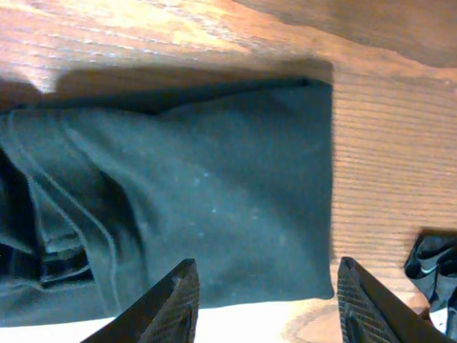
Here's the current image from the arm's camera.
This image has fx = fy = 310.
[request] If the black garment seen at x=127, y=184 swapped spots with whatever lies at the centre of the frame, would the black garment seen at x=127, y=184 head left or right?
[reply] right
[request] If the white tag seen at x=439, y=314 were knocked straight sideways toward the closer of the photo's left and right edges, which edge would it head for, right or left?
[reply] right
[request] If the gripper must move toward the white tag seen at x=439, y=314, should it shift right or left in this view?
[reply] right
